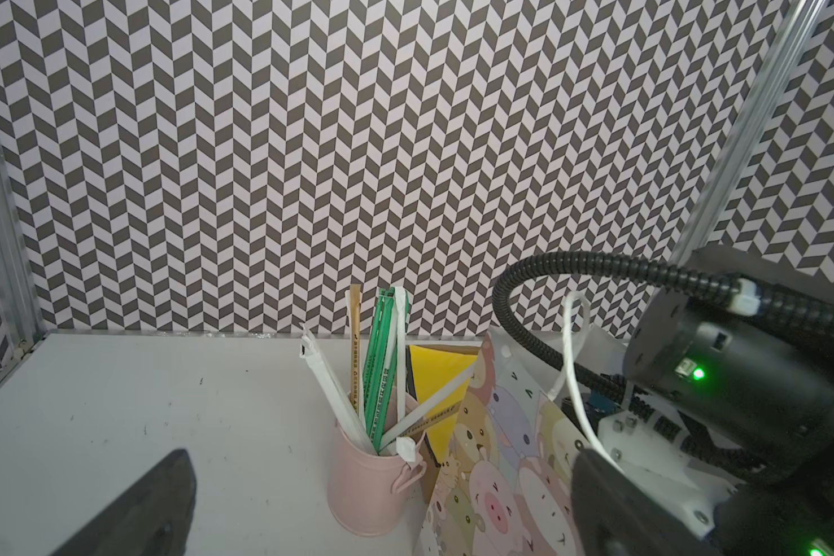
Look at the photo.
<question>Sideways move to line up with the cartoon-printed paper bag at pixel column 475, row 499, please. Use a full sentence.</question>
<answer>I need to move sideways to line up with the cartoon-printed paper bag, and the move is 8cm right.</answer>
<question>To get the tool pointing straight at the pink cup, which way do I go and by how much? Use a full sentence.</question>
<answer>The in-plane displacement between the gripper axis and the pink cup amounts to 0cm right and 27cm down.</answer>
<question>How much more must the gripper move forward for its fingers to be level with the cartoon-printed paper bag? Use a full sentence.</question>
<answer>The approach-axis offset between the TCP and the cartoon-printed paper bag is 11cm.</answer>
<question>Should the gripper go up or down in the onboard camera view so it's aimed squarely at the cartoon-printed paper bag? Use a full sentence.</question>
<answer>To point right at the cartoon-printed paper bag, the image-frame shift for the gripper is down.</answer>
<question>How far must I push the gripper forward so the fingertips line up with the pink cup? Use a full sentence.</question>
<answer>Only counting the approach direction, the pink cup is forward of the fingertip plane by 18cm.</answer>
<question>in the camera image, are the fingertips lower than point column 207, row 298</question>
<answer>Yes.</answer>
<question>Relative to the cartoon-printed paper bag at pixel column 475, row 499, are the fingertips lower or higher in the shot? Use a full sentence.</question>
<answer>In the shot, the fingertips appear higher than the cartoon-printed paper bag at pixel column 475, row 499.</answer>
